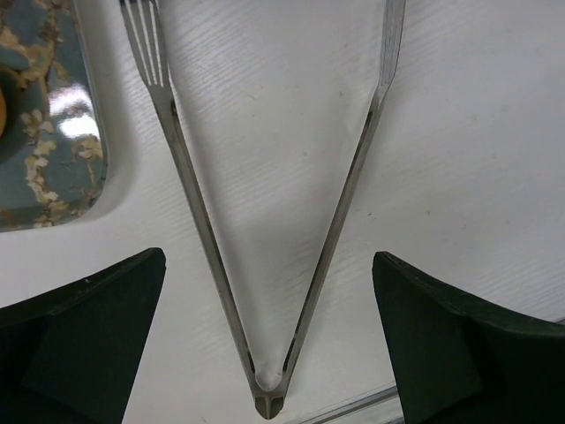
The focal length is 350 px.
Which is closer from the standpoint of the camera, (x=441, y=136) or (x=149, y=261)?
(x=149, y=261)

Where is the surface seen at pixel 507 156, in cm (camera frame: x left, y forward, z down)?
(-13.4, 20.1, -3.6)

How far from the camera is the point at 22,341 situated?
0.228 feet

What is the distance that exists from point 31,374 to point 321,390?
21.7 cm

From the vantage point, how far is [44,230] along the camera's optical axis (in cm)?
22.6

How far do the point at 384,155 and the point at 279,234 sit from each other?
3.14 inches

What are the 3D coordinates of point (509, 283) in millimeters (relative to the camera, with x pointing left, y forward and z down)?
(-150, 221, 43)

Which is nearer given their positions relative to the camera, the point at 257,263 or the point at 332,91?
the point at 332,91

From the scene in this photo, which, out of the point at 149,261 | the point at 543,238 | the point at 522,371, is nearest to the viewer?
the point at 522,371

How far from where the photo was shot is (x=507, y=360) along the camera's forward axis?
61 millimetres

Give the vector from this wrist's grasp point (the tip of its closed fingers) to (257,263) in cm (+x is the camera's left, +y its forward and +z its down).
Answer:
(0.9, 7.6, 1.3)

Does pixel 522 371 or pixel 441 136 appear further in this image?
pixel 441 136

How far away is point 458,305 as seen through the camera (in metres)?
0.086

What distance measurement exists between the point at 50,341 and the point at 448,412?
9.5 centimetres

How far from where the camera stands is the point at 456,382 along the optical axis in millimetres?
78

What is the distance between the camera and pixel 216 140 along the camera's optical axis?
0.678ft

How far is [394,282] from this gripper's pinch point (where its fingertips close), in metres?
0.054

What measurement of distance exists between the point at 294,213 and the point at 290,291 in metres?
0.053

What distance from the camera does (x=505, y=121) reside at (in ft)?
0.642

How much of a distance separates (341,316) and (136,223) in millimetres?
149

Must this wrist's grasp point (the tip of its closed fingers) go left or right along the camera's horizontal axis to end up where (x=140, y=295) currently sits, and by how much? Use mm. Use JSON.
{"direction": "left", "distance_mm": 46}

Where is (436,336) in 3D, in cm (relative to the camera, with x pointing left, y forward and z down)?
(-4.1, 8.8, 3.1)

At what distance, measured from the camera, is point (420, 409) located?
0.098 m

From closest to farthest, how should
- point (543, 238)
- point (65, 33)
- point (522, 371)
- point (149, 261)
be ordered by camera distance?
point (522, 371)
point (149, 261)
point (65, 33)
point (543, 238)

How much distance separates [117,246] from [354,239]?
15.5 centimetres

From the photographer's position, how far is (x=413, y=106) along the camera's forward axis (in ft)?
0.643

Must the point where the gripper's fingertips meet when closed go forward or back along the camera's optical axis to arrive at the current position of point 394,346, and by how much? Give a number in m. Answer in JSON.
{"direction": "back", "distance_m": 0.028}
